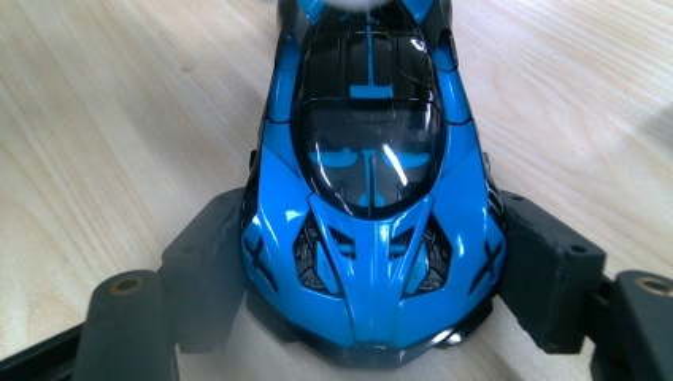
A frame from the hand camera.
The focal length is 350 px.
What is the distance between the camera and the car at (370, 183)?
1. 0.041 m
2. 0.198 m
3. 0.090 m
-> 3
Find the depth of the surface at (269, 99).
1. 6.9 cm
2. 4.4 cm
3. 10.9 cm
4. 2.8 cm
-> 3
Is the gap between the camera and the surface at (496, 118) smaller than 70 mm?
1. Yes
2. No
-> 2
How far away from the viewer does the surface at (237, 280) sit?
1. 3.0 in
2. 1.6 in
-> 1
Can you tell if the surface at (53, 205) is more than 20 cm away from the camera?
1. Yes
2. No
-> 2
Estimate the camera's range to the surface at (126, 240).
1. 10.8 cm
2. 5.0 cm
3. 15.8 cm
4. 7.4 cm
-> 1
